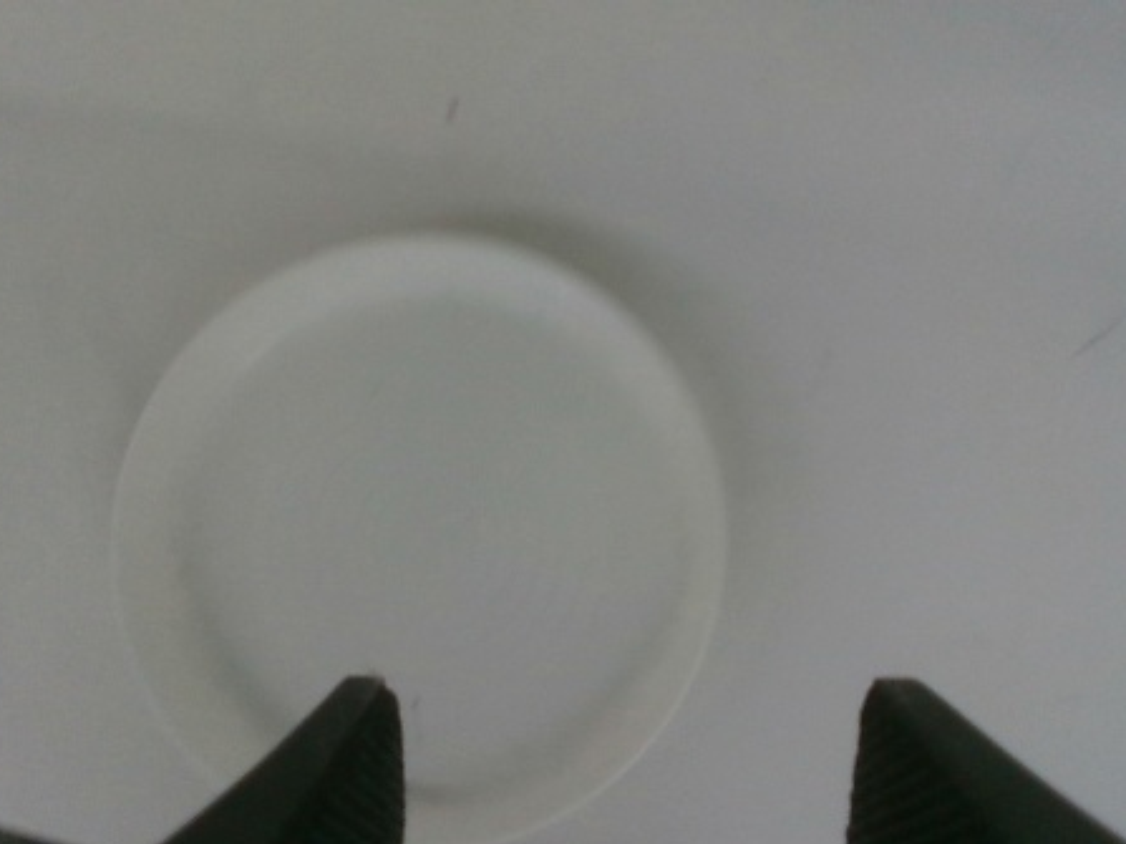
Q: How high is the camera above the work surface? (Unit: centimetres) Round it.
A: 35 cm
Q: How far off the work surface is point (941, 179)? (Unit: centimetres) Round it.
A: 0 cm
